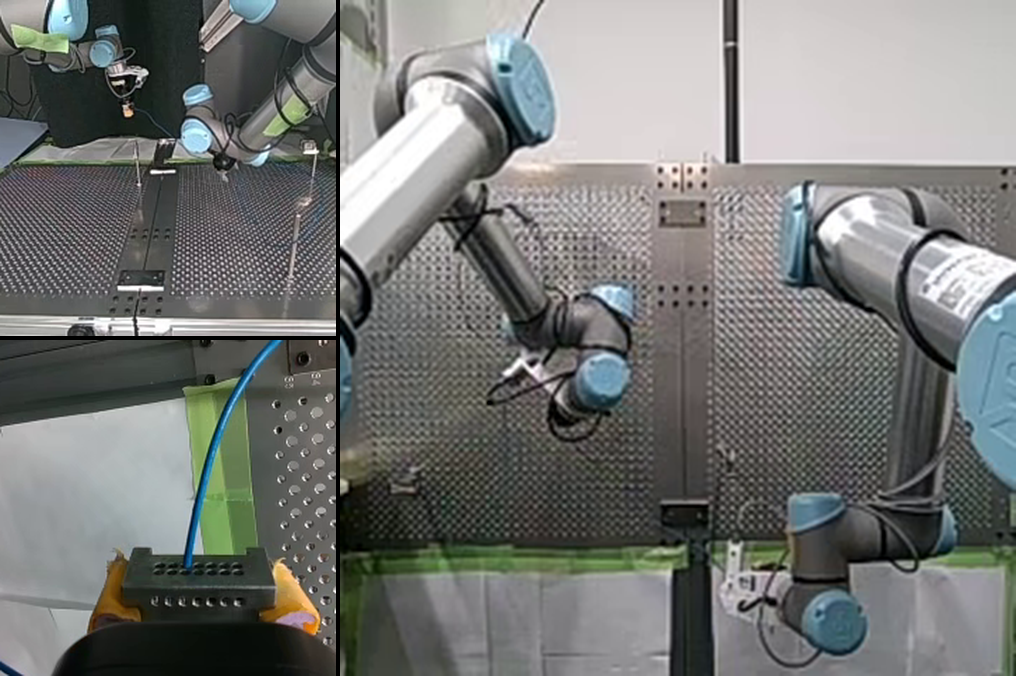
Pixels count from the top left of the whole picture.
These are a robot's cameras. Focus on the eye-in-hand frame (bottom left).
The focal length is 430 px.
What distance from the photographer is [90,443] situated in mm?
399

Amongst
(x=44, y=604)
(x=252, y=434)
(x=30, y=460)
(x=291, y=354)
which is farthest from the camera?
(x=44, y=604)

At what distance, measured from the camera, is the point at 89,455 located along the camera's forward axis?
0.403m

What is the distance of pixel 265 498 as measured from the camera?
1.183 ft

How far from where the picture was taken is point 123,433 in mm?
387

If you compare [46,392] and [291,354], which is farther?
[46,392]

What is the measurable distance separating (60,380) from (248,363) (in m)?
0.171

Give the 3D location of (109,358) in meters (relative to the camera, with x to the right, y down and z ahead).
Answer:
(-0.051, -0.129, 0.377)

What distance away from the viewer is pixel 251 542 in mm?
375

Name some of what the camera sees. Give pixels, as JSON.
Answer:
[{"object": "connector", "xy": [201, 575]}]

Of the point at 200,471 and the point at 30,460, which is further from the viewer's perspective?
the point at 30,460

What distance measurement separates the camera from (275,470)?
1.153ft

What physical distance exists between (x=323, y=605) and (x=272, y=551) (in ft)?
0.215

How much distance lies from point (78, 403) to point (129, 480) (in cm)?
8.2

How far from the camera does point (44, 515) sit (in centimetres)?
44.0

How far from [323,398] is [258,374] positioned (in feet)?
0.177

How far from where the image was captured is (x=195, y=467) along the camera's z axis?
0.373 meters

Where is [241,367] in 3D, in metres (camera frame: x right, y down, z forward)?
(0.058, -0.110, 0.339)
